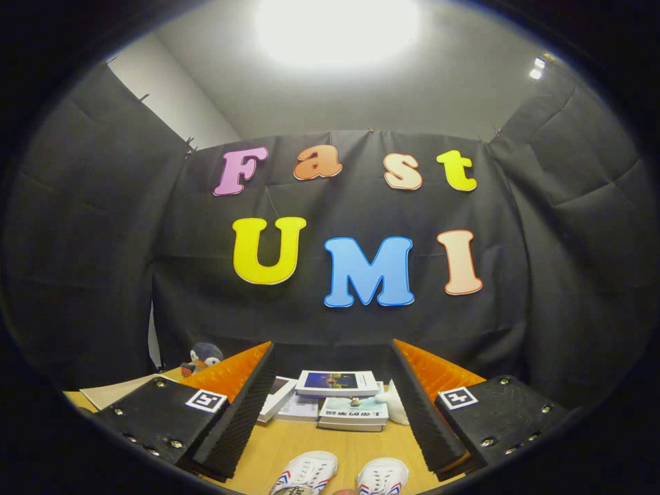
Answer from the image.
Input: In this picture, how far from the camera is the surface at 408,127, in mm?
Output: Roughly 2053 millimeters from the viewpoint.
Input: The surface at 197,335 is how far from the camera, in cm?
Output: Roughly 85.6 centimeters.
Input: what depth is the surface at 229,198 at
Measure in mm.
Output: Looks like 1061 millimeters.
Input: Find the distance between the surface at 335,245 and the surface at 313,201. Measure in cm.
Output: 26.3 centimeters or so.
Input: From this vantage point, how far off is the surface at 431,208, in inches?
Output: Around 37.7 inches.
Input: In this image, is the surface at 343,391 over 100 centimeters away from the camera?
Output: no
